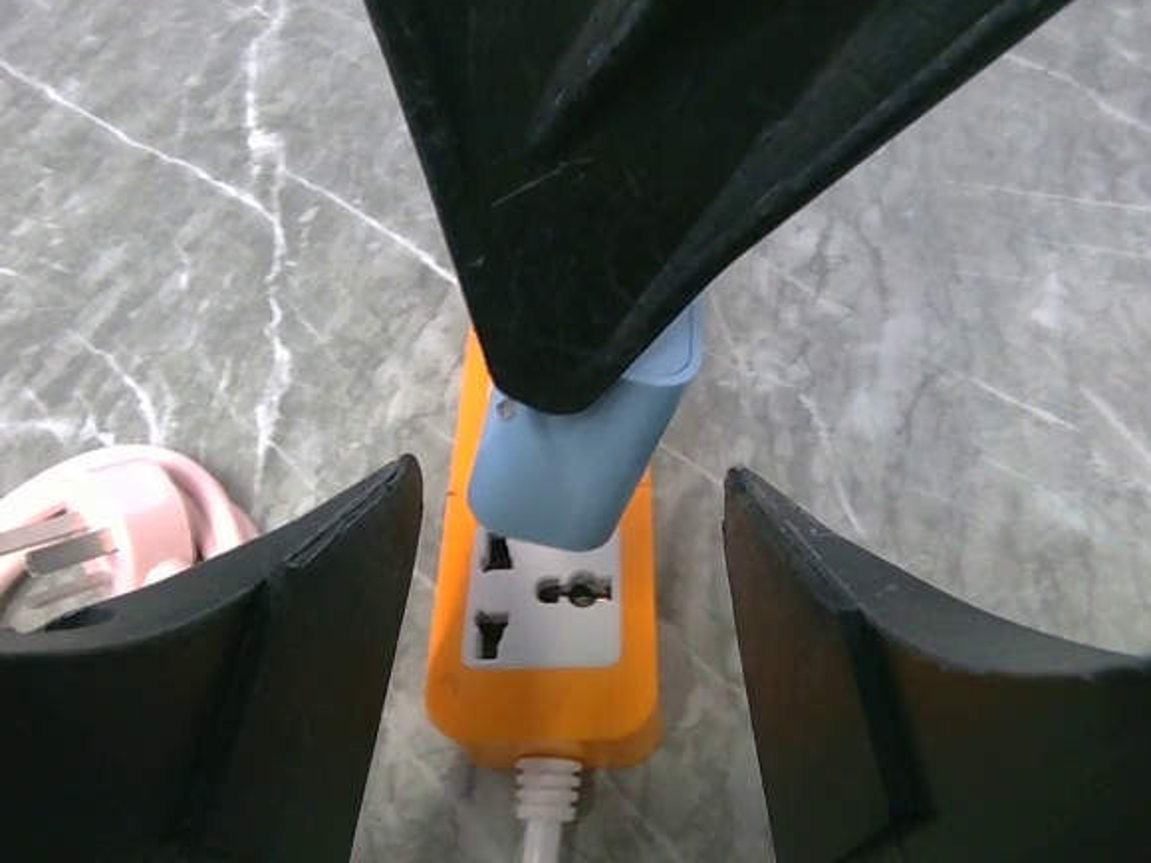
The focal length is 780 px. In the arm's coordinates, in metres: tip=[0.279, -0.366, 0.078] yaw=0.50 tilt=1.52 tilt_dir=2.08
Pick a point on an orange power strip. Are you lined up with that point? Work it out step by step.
Orange power strip: pixel (592, 715)
Spot straight below the gripper: (587, 555)
Gap right in the picture ≈ 0.001 m
Gap up in the picture ≈ -0.034 m
Picture right, in the arm's axes = (cos(yaw), sin(yaw)) = (cos(0.50), sin(0.50)) = (0.878, 0.479)
Picture up, in the arm's axes = (-sin(yaw), cos(yaw)) = (-0.479, 0.878)
Move = gap right × picture right + gap up × picture up = 0.001 × (0.878, 0.479) + (-0.034) × (-0.479, 0.878) = (0.017, -0.029) m
Target = tip + move = (0.279, -0.366) + (0.017, -0.029) = (0.296, -0.395) m
Distance to move = √(0.017² + (-0.029)²) = 0.034 m
Lined up (within 0.02 m)? 0.034 ≥ 0.02, so no
